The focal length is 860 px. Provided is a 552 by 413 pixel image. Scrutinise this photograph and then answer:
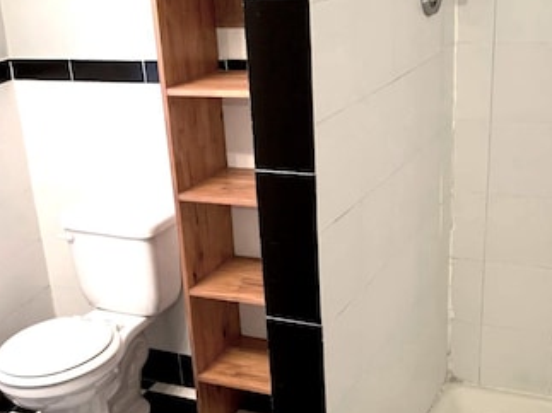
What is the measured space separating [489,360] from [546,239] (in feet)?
1.32

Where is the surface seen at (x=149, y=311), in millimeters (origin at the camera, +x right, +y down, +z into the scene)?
(-392, 326, 2649)

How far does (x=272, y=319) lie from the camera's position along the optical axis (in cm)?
159

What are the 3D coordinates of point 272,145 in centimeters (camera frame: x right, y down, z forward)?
(-1, -10, 149)

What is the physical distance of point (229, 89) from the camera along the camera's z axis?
225 cm

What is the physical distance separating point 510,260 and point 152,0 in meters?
1.16

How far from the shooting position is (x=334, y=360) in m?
1.62

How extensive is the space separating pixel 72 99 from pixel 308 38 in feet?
5.03

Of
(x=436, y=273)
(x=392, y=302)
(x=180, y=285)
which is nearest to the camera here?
(x=392, y=302)

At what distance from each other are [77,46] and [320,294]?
1505 mm

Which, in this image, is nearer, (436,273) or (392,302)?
(392,302)

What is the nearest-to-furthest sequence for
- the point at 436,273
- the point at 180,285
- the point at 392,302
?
the point at 392,302, the point at 436,273, the point at 180,285

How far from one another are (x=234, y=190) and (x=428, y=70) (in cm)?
65

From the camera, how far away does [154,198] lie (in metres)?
2.70

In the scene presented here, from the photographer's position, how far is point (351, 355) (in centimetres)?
171

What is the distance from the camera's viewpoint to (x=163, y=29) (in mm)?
2288

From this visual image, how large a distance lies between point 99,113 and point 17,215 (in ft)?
1.56

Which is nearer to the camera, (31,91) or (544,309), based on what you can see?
(544,309)

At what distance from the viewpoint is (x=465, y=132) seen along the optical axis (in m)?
2.27

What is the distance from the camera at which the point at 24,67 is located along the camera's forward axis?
2.82m

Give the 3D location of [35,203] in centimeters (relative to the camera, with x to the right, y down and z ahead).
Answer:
(-83, -1, 297)

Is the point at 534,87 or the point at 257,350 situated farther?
the point at 257,350

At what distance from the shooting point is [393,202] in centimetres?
189
